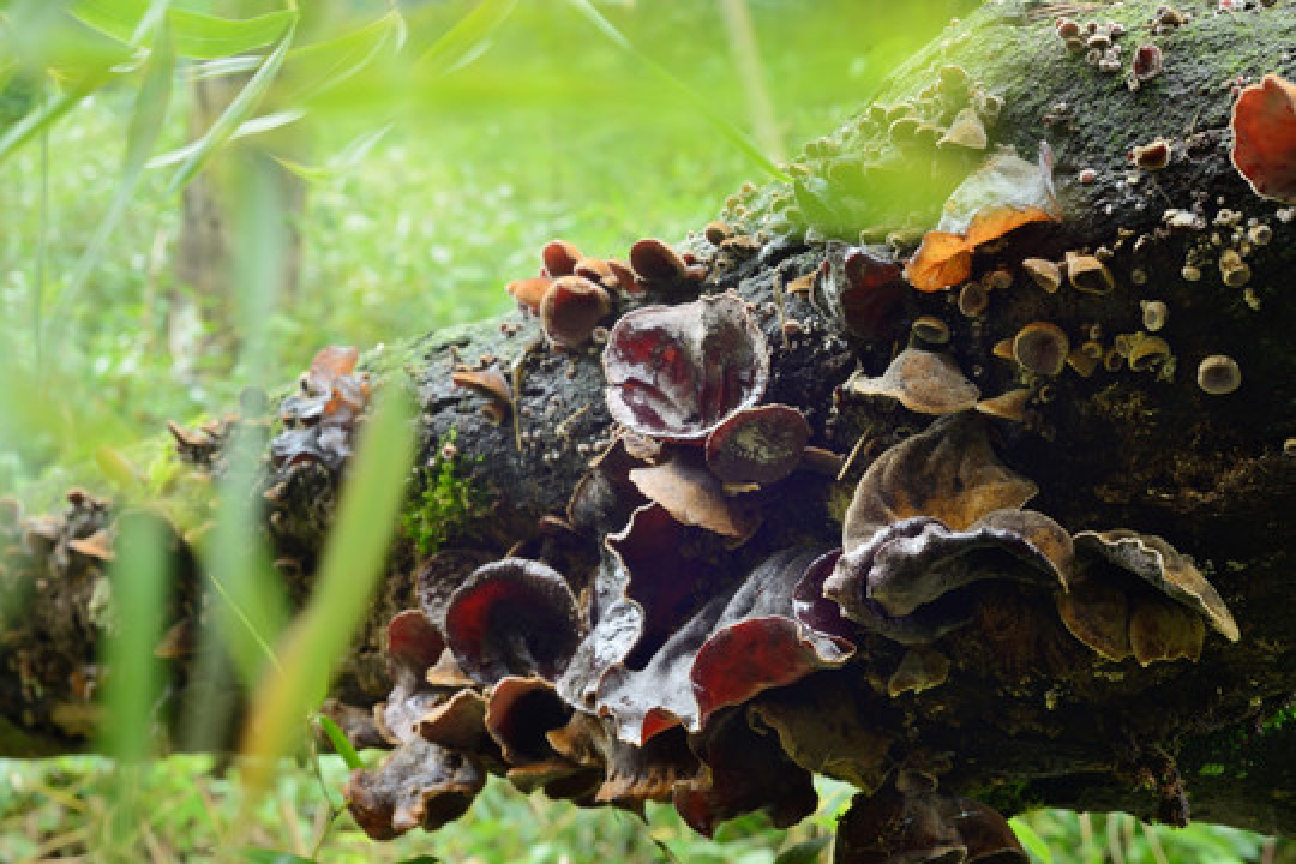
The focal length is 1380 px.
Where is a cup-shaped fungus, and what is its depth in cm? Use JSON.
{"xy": [723, 656], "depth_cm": 37.0}
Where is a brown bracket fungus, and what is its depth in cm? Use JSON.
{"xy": [934, 481], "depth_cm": 37.1}
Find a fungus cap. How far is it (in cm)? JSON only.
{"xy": [922, 382], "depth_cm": 36.6}
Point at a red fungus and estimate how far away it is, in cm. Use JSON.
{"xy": [685, 368], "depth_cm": 41.9}
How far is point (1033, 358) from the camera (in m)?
0.361
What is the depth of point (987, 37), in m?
0.399
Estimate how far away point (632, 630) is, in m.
0.409
